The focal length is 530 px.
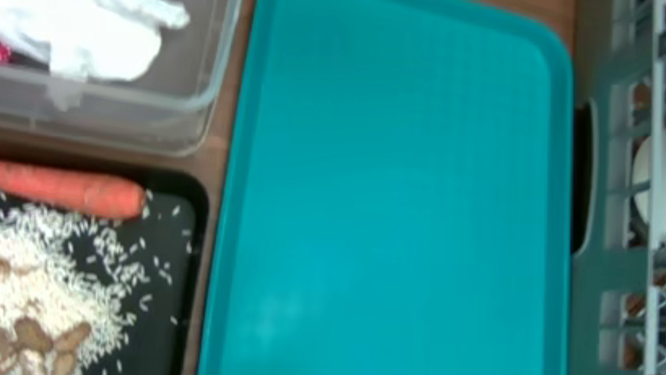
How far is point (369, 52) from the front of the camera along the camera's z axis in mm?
475

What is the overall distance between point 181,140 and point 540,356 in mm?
351

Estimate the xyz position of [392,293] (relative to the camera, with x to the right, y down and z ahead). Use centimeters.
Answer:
(4.9, 8.7, 42.8)

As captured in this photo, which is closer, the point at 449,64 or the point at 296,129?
the point at 296,129

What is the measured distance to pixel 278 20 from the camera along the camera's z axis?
0.46 meters

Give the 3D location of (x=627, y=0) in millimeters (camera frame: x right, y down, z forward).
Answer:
(274, -174, 472)

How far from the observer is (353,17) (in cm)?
47.9

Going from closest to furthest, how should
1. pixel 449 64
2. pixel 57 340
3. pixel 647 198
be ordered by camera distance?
pixel 57 340
pixel 647 198
pixel 449 64

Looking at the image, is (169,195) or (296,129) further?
(296,129)

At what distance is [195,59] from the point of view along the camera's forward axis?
43.7 cm

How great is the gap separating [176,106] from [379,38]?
0.730 ft

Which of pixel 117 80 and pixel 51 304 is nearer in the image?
pixel 51 304

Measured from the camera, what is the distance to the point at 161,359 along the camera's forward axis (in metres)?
0.38

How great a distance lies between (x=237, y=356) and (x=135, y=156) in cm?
16.6

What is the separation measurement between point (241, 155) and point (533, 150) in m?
0.27

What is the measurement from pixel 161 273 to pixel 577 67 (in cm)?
43.3

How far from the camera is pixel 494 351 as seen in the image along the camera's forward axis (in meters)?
0.43

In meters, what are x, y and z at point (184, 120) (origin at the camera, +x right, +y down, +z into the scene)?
(-0.113, -0.050, 0.426)

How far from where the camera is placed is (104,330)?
37.8 cm

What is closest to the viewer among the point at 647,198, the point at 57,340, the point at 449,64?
the point at 57,340

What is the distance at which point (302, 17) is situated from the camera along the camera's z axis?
18.42 inches

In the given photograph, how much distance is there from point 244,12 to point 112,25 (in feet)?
0.35

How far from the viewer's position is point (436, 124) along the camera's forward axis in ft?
1.55
